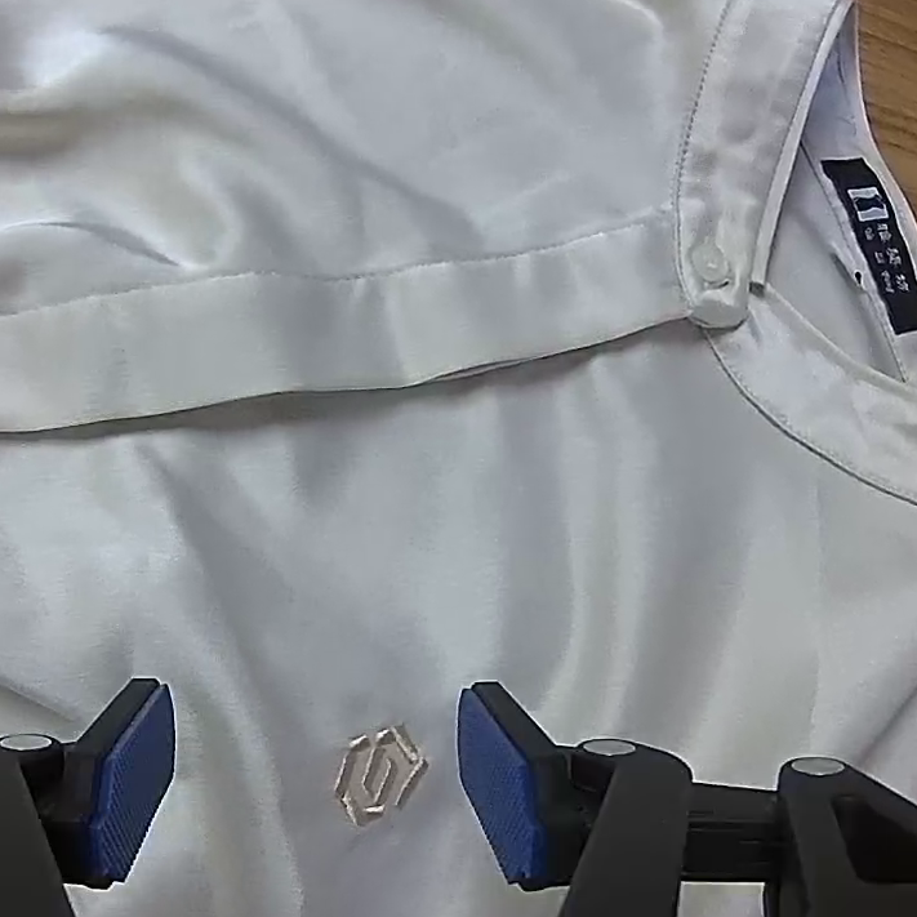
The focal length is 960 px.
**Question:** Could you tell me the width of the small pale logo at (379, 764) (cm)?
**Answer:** 2.2cm

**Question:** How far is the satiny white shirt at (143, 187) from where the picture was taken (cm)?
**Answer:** 23.3cm

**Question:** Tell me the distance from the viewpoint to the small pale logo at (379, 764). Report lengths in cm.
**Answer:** 21.0cm

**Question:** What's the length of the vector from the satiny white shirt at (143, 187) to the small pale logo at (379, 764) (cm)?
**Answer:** 15.1cm

